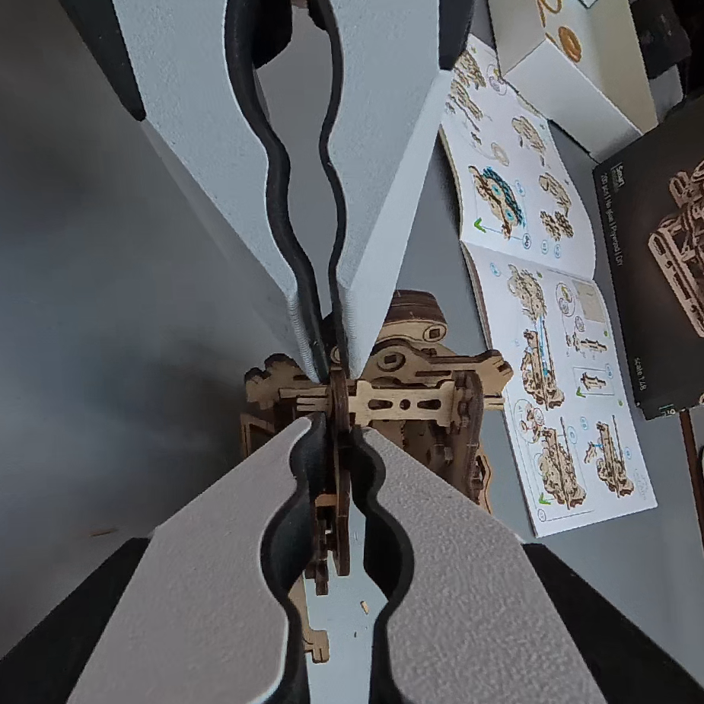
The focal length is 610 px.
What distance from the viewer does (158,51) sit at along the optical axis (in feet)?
0.420

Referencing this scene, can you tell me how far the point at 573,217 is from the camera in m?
0.416

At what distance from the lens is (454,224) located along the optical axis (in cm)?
33.2

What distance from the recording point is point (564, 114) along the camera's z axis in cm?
46.2

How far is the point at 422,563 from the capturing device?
86 millimetres

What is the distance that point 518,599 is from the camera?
7.9cm

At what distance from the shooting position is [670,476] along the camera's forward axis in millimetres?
401

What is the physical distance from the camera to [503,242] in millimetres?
353
